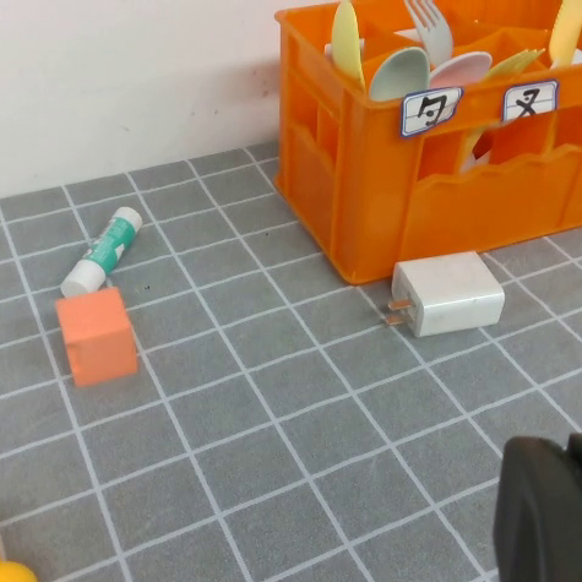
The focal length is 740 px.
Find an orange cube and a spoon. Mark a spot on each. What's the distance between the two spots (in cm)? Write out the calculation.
Orange cube: at (94, 321), depth ≈ 40.7 cm
Spoon: at (402, 74), depth ≈ 40.3 cm
Offset in the image plane ≈ 21.5 cm
Depth offset = 40.7 - 40.3 = 0.4 cm
Total distance = √(offset in the image plane² + depth offset²) = √(21.5² + 0.4²) = 21.5 cm
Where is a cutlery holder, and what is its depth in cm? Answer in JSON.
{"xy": [384, 199], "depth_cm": 44.5}
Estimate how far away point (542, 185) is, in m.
0.49
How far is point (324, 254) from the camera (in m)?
0.51
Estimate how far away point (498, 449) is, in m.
0.39
